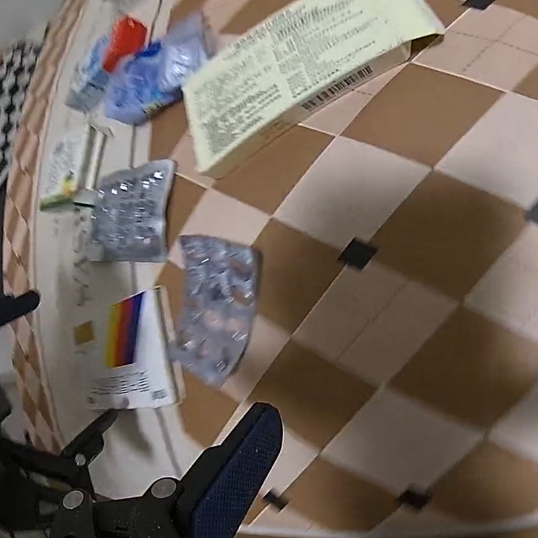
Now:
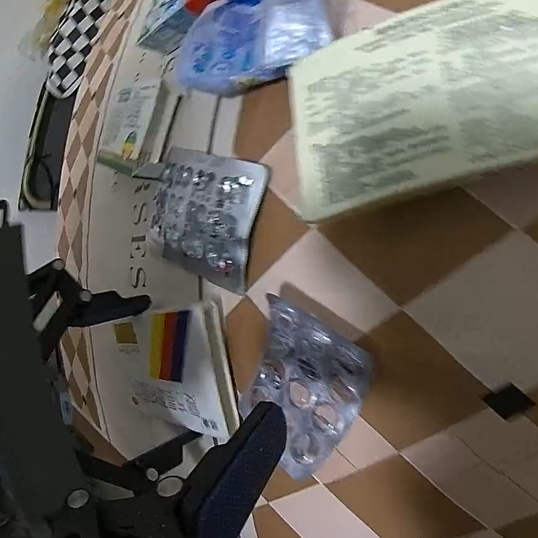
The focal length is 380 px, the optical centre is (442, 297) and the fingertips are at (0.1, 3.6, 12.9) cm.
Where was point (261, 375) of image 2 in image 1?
[184, 318]
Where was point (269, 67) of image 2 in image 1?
[169, 90]
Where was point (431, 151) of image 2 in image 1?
[270, 101]
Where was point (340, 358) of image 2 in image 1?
[235, 266]
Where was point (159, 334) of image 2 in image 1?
[116, 322]
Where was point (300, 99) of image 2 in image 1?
[191, 100]
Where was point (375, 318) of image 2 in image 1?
[256, 232]
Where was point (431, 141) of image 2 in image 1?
[270, 95]
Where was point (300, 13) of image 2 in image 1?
[187, 49]
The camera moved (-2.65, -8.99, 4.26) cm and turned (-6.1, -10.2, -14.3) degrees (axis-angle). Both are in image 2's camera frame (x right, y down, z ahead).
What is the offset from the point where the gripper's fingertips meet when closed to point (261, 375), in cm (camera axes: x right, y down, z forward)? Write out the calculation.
Same point in image 1: (184, 318)
Lens distortion: too large to triangulate
Estimated depth ≈ 18.2 cm
Right of the camera ≈ -9.6 cm
Down from the camera ≈ 4.1 cm
From the fingertips = (right, down, depth) - fingertips = (-9.6, 4.1, 18.2) - (0.1, 3.6, 12.9) = (-9.7, 0.5, 5.3) cm
Is that point where the fingertips would close? no
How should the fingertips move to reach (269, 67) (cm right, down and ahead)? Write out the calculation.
Same point in image 1: (169, 90)
Lens distortion: too large to triangulate
Estimated depth ≈ 15.5 cm
Right of the camera ≈ -8.9 cm
Down from the camera ≈ -11.9 cm
From the fingertips = (right, down, depth) - fingertips = (-8.9, -11.9, 15.5) - (0.1, 3.6, 12.9) = (-9.0, -15.5, 2.6) cm
Is that point where the fingertips would close? no
